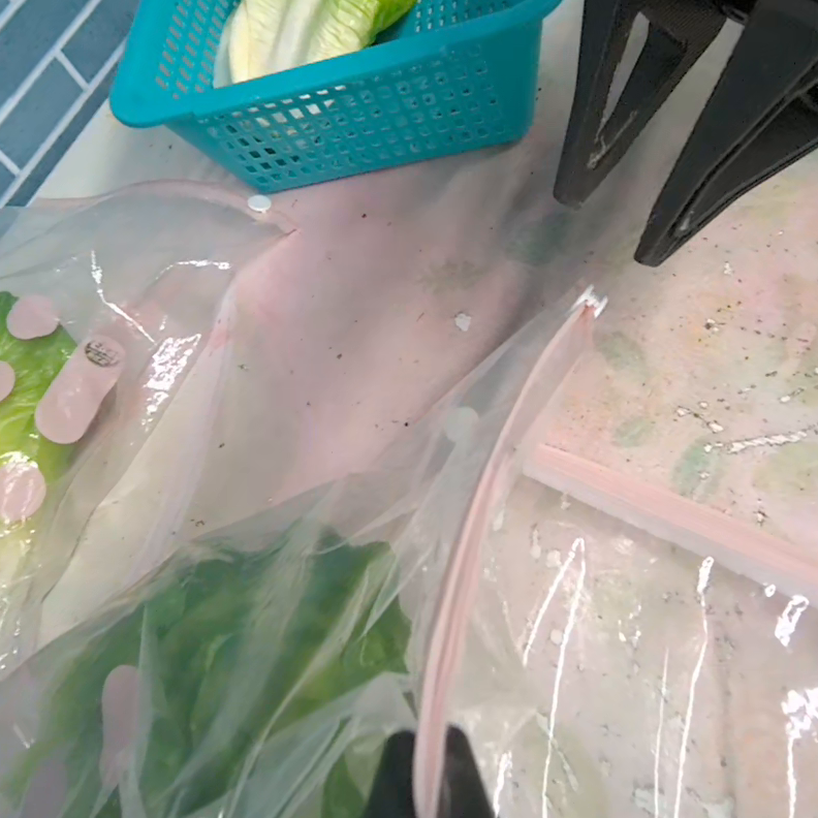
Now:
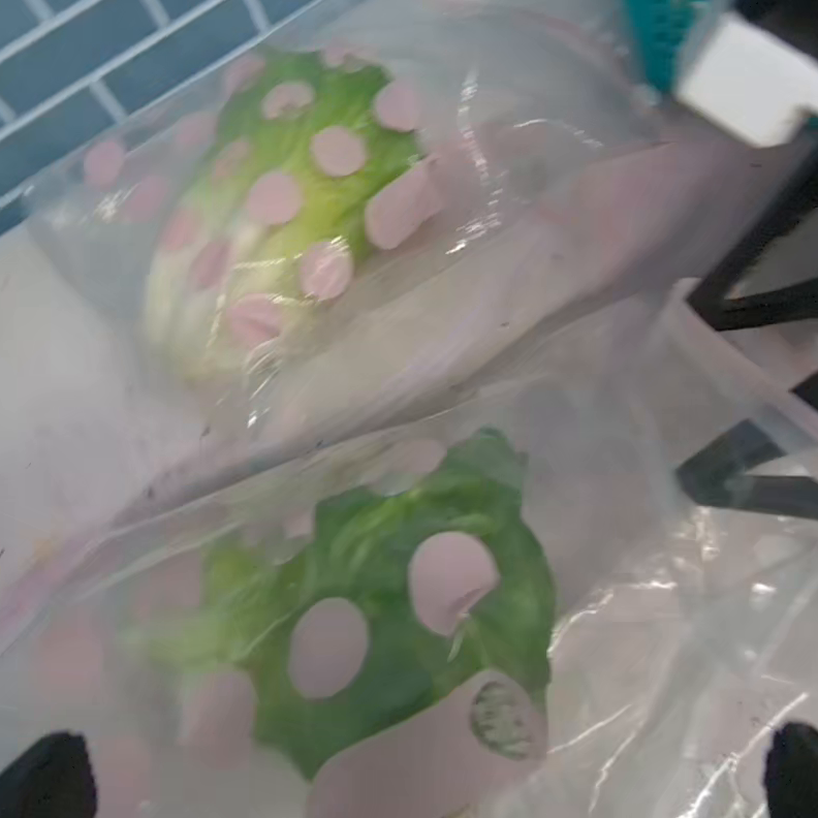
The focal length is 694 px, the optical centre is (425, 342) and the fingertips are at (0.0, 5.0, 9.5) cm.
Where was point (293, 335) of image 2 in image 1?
[12, 565]
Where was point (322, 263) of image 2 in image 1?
[9, 486]
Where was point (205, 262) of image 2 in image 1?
out of view
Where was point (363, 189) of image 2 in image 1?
[28, 402]
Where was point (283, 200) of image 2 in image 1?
out of view
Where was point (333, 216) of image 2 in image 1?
[8, 440]
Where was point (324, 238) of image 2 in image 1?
[1, 463]
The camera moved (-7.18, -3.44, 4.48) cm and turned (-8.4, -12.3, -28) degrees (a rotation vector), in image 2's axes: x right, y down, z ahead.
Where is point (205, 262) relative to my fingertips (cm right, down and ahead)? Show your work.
Same point in image 1: out of view, so can't triangulate
Depth by eye ≈ 31.9 cm
Right of the camera ≈ -10.2 cm
Down from the camera ≈ -3.4 cm
Offset = (right, down, depth) - fingertips = (-10.2, -3.4, 31.9) - (0.0, 5.0, 9.5) = (-10.2, -8.4, 22.4) cm
Between the fingers? no
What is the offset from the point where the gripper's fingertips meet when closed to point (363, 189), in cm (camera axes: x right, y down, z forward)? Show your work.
Same point in image 1: (28, 402)
Lens distortion: small
Corrected for the turn = (28, 402) rotated by (8.4, 12.3, 28) degrees = (237, 158)
Shift in x = 237 - 363 = -126 px
Pixels from centre = 237 - 425 = -188 px
Depth = (focal length · move right - pixels from centre · move ahead) / shift = (694 · (-7.18) - (-188) · 4.48) / (-126) = (-4982.92 - (-842.24)) / (-126) = -4140.68 / (-126) = 32.9 cm
Right of the camera ≈ -3.0 cm
Down from the camera ≈ -6.8 cm
Offset = (right, down, depth) - fingertips = (-3.0, -6.8, 32.9) - (0.0, 5.0, 9.5) = (-3.0, -11.8, 23.4) cm
Between the fingers? no
